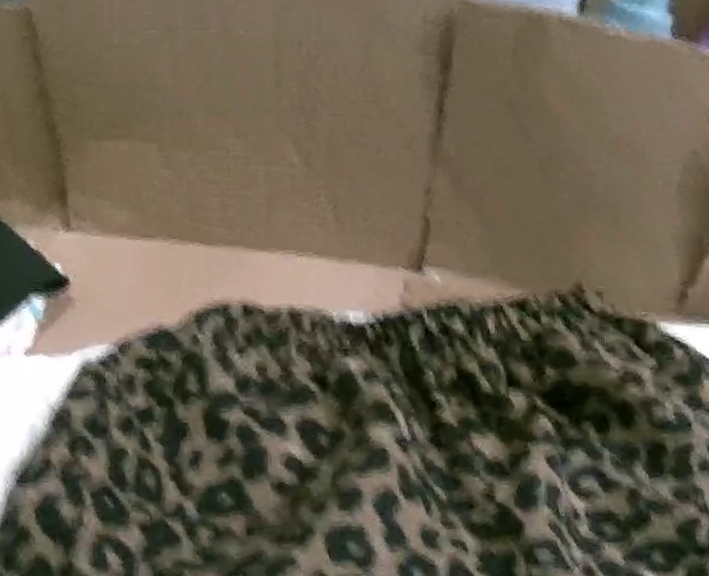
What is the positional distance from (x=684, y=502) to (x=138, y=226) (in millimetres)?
458

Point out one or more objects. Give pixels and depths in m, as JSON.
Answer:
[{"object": "long cardboard panel", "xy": [434, 123], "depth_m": 0.483}]

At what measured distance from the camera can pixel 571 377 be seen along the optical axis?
40.6 cm

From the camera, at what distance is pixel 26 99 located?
51.4 centimetres

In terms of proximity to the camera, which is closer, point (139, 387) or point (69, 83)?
point (139, 387)

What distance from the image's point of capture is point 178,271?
0.545 metres

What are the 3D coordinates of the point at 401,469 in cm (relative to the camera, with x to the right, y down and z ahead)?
(2.2, 8.8, 33.1)

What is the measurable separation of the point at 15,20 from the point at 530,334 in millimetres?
443

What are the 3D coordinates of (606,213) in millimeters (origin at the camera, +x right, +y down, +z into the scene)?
(179, -59, 488)

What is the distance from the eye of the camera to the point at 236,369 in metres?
0.399

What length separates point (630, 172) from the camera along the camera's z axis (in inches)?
18.32

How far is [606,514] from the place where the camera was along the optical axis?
1.167ft

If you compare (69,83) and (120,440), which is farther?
(69,83)

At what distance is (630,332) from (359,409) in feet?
0.663

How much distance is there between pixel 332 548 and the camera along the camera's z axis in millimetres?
291

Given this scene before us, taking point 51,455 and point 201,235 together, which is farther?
point 201,235

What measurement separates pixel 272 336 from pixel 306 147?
15.7 centimetres

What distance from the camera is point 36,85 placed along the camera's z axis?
0.509 meters
